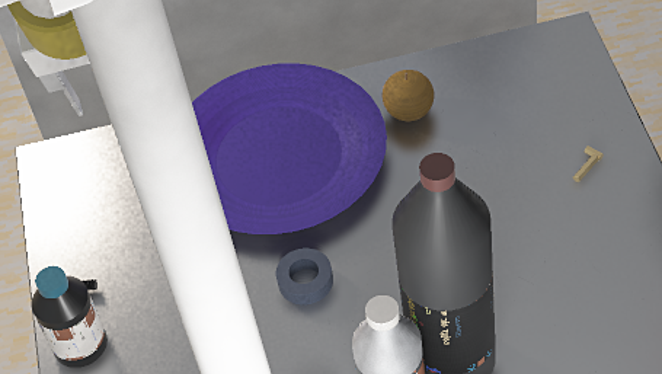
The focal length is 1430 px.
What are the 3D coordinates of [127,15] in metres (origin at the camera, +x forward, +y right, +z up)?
(0.828, -0.118, 0.099)

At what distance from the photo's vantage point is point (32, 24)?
1101 millimetres

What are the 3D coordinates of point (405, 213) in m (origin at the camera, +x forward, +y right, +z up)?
(1.247, 0.065, -0.023)

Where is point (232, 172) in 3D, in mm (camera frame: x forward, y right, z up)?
(1623, -112, 17)

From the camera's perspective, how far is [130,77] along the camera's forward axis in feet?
2.83

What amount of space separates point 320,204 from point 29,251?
326 mm

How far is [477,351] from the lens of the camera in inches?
54.01

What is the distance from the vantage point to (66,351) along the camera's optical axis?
4.809ft

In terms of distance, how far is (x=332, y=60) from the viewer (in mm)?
2032

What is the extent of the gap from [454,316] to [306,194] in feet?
1.10

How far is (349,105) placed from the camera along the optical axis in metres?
1.65

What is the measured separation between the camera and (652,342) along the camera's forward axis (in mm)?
1434

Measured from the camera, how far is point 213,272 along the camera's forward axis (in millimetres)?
1007

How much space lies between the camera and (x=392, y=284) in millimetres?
1511
